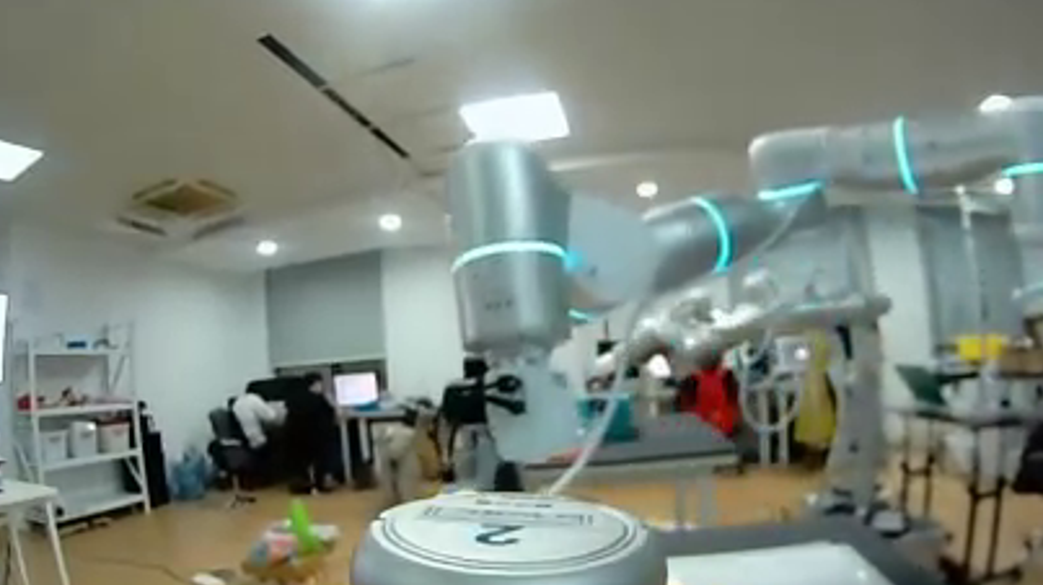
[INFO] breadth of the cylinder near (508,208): 9 cm.
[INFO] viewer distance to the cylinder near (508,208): 45 cm.
